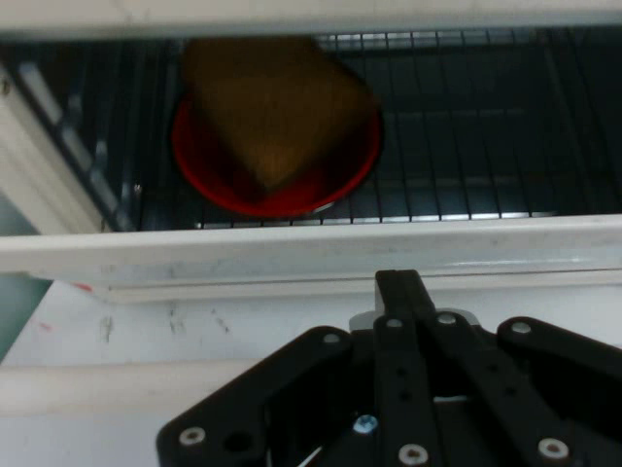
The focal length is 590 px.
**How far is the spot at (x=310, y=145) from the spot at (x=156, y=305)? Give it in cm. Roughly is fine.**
The 3D distance between the spot at (x=310, y=145) and the spot at (x=156, y=305) comes to 19 cm.

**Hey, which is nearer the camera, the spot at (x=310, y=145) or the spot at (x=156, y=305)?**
In this photo, of the spot at (x=310, y=145) and the spot at (x=156, y=305), the one closer to the camera is the spot at (x=310, y=145).

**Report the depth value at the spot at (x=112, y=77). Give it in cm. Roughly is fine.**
The image puts the spot at (x=112, y=77) at a depth of 41 cm.

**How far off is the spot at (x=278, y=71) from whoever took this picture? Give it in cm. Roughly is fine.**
From the lens, the spot at (x=278, y=71) is about 43 cm away.

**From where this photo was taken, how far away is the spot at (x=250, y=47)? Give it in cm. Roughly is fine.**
The depth of the spot at (x=250, y=47) is 43 cm.

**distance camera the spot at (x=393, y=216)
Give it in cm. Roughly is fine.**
The camera sees the spot at (x=393, y=216) at a depth of 50 cm.

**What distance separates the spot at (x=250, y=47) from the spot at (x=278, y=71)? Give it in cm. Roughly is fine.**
The direct distance between the spot at (x=250, y=47) and the spot at (x=278, y=71) works out to 3 cm.

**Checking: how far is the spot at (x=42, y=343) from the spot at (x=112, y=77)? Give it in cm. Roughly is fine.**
The straight-line distance between the spot at (x=42, y=343) and the spot at (x=112, y=77) is 22 cm.

